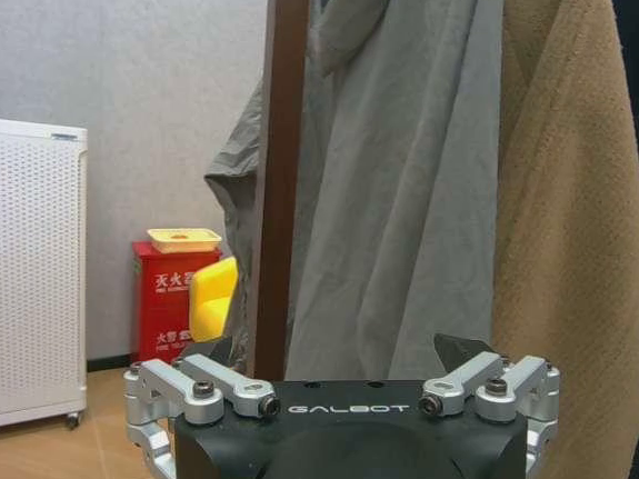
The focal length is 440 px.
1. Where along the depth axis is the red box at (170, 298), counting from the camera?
185.4 centimetres
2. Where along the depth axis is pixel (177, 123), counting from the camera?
192.7 centimetres
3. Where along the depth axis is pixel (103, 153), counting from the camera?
179.0 centimetres
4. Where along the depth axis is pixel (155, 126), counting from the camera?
187.6 centimetres
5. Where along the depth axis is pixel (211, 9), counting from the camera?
191.6 centimetres
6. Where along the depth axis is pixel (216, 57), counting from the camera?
196.4 centimetres
